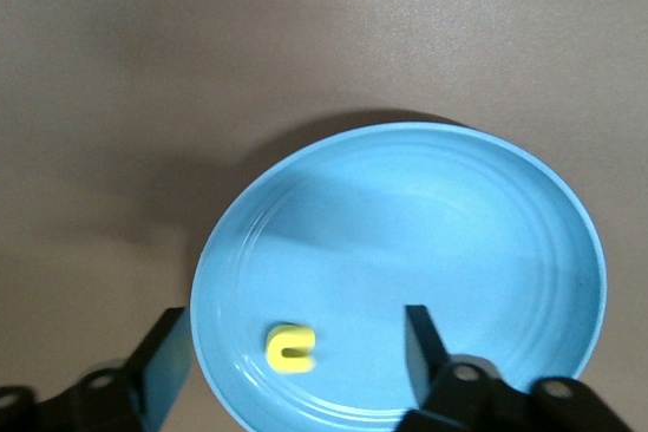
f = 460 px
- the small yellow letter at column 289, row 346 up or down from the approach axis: down
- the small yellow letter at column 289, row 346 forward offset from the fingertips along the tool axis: 6.5 cm
